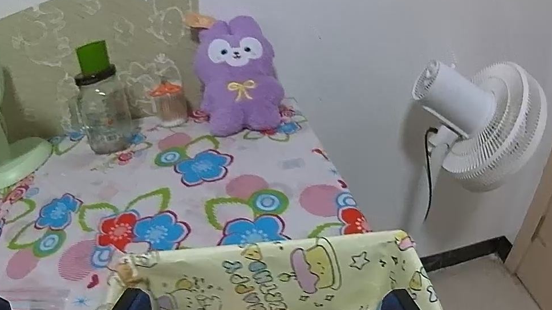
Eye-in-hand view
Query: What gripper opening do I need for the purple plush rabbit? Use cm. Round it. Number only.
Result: 12
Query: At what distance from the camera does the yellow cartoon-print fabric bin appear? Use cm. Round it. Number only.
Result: 23
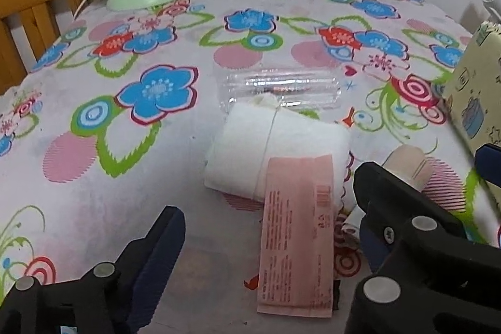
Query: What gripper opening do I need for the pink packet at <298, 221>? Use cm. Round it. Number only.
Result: 4
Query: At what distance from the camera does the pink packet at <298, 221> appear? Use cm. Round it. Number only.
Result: 15
